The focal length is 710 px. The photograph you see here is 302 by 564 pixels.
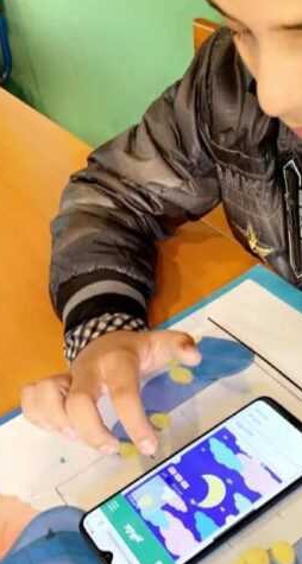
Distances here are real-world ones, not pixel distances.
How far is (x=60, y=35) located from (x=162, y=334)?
3.34 feet

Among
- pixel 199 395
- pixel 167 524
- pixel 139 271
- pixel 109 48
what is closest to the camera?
pixel 167 524

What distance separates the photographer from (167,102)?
689 mm

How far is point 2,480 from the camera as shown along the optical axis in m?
0.47

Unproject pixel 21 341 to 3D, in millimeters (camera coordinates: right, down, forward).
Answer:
(-106, 49, 592)

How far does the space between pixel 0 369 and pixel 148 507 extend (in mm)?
197

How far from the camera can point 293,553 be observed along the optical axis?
387 mm

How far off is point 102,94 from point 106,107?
0.02m

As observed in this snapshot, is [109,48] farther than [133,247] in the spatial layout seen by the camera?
Yes

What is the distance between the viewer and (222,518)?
0.41 m

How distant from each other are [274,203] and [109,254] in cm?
15

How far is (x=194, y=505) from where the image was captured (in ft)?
1.37

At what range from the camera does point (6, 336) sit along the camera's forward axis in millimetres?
597

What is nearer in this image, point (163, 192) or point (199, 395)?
point (199, 395)

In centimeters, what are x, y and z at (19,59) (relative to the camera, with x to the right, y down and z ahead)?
(-30, -51, 166)

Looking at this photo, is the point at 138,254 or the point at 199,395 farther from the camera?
the point at 138,254

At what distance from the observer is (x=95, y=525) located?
417 millimetres

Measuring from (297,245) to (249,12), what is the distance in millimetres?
270

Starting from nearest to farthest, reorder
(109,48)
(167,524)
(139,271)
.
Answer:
(167,524) → (139,271) → (109,48)

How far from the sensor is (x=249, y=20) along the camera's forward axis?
0.39 m

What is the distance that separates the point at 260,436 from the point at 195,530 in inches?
3.0

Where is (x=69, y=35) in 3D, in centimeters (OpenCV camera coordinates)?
(-15, -46, 133)

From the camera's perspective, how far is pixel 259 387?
0.49 m
